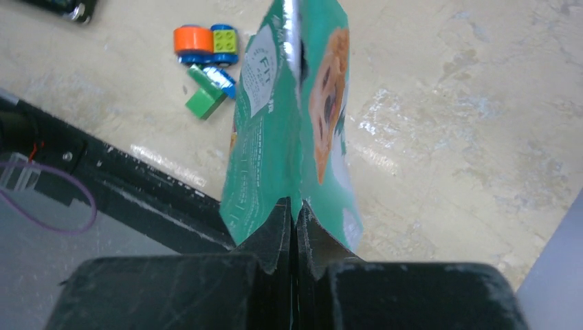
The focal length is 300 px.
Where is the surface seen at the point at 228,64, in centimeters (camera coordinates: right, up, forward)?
(-10.9, 16.7, 47.3)

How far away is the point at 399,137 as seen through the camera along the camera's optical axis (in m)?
0.495

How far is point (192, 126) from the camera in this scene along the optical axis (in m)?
0.498

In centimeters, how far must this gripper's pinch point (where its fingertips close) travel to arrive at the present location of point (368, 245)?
40.2

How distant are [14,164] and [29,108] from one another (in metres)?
0.098

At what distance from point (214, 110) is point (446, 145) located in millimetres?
390

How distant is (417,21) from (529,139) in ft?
0.884

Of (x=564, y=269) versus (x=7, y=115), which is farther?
(x=564, y=269)

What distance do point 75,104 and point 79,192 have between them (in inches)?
5.86

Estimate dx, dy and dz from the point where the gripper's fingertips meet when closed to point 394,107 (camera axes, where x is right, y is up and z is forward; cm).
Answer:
(16.3, 12.7, 34.2)

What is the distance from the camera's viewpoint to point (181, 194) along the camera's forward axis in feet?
1.663

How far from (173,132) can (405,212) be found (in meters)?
0.416

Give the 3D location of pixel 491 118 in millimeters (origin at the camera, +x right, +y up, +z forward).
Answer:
(323, 84, 490)

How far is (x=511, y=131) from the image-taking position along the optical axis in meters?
0.491

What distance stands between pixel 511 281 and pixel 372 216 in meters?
0.275

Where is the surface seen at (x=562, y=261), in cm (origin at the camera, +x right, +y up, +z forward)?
(44.1, -15.4, 49.0)

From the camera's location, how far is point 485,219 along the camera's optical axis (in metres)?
0.508

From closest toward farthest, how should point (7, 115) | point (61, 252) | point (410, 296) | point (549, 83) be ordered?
point (410, 296) < point (7, 115) < point (549, 83) < point (61, 252)

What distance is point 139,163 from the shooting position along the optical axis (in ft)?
1.650

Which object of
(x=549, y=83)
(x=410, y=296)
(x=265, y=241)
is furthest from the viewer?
(x=549, y=83)

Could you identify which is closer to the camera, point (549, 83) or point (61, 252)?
point (549, 83)

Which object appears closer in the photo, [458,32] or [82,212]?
[458,32]

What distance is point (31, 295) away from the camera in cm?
52.5

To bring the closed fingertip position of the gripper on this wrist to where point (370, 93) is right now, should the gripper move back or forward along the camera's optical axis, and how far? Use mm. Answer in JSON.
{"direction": "forward", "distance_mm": 340}

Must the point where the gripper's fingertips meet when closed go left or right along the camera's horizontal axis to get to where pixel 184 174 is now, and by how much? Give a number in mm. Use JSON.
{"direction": "left", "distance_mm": 189}

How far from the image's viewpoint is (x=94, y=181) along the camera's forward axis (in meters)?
0.502

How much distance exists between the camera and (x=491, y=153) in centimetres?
49.6
